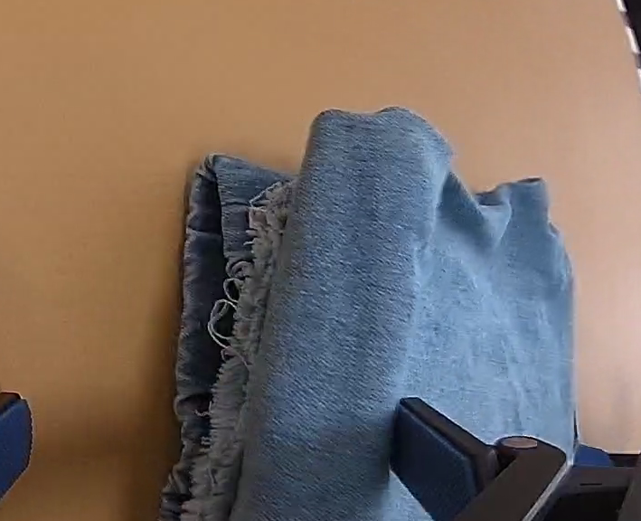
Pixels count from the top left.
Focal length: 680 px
### Compare the depth of the folded jeans at (x=385, y=338) and the spot at pixel (x=597, y=412). Which is farther? Reply in plain English.
The spot at pixel (x=597, y=412) is deeper.

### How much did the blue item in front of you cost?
Can't tell from the photo.

### Camera distance of the spot at pixel (x=613, y=199)? Reply in plain English.
Roughly 0.508 meters from the viewpoint.

### Could you check if the spot at pixel (x=598, y=228) is closer to the camera than 0.2 meters?
No

### How far apart are the spot at pixel (x=597, y=412) and the folded jeans at (x=385, y=338) in real space, point to point? Reply in plain English.
Best guess: 0.375 meters.

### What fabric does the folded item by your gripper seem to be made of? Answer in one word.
Denim

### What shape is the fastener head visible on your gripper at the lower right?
It is round.

